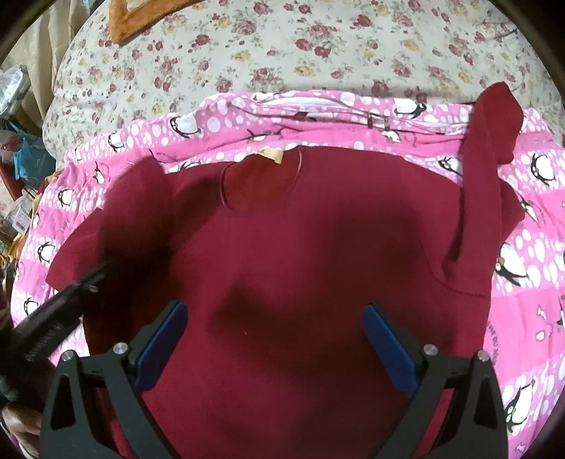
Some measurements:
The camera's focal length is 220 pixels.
Checking: how far is point (x=269, y=228) from point (x=227, y=113)? (in cm) No need to be exact. 18cm
Checking: how far is point (x=243, y=92) from point (x=301, y=89)? (in cm) No need to be exact. 8cm
Checking: how far is point (x=250, y=95) from point (x=242, y=171)? (in cm) No need to be exact. 12cm
Depth-wise, how much farther is point (x=180, y=119) than point (x=269, y=228)? (in cm) No need to be exact. 7cm
How far is point (x=250, y=95) from where the picture was taken? (in cm) No need to be exact. 25cm
Would you say point (x=301, y=89) lies more than 40cm from where the camera is? Write 1 for yes and 0 for no. 0
How far back from the lens is point (x=242, y=171)? (in cm) No need to be exact. 24cm
camera to point (x=243, y=92) distance pls
(in cm) No need to be exact. 25cm
